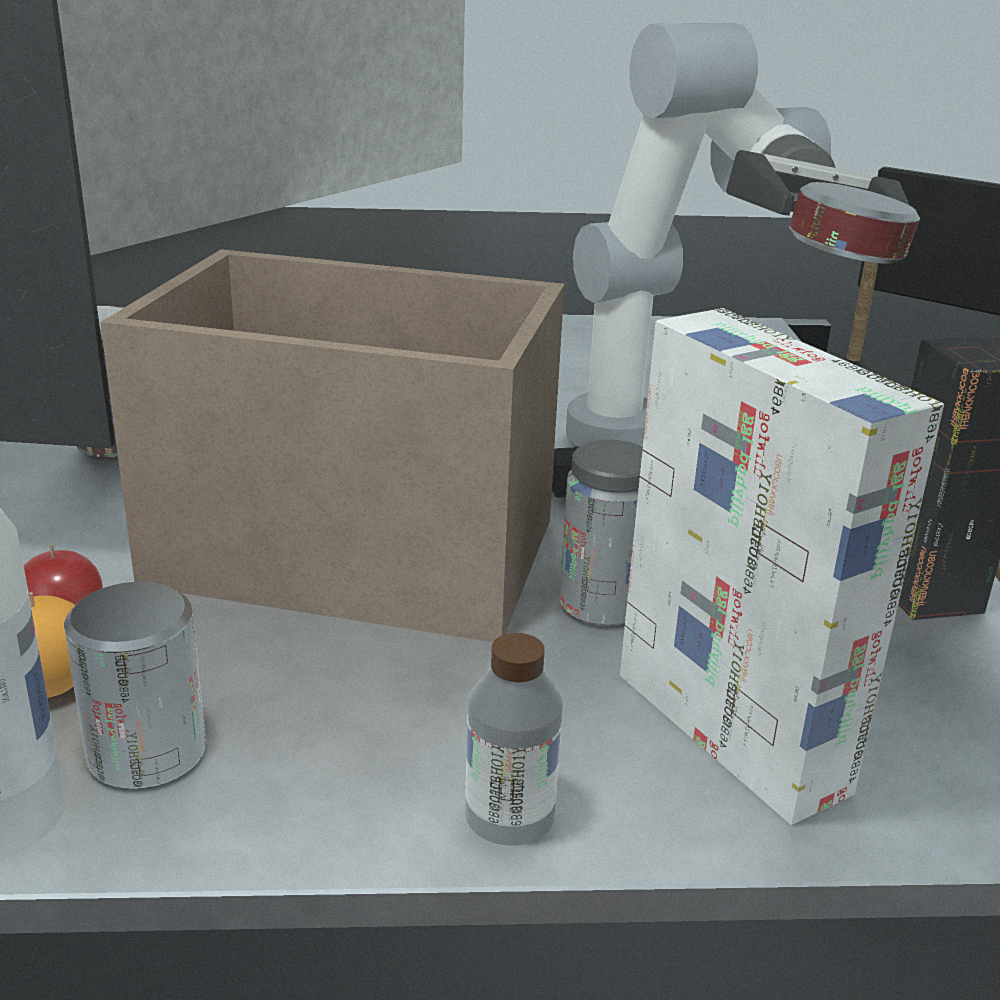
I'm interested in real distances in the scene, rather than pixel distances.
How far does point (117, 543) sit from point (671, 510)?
1.630 ft

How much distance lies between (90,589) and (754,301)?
12.181ft

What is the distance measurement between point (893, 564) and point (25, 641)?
481 mm

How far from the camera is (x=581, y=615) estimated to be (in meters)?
0.893

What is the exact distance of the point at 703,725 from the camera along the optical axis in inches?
30.16

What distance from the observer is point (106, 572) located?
37.12 inches

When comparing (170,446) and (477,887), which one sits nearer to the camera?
(477,887)

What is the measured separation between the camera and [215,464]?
0.857 m

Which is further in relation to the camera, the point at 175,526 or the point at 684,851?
the point at 175,526

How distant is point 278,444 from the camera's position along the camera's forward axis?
0.838 m

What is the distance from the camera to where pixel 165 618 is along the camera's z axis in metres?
0.692

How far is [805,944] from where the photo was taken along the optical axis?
5.363 ft

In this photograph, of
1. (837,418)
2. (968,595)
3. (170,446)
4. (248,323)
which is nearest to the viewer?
(837,418)

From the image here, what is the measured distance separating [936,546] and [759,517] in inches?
11.23

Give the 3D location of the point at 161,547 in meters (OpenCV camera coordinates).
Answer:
(-0.263, 0.037, 0.903)

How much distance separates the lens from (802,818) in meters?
0.714

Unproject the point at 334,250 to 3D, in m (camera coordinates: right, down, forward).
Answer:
(-0.665, -1.002, 4.665)
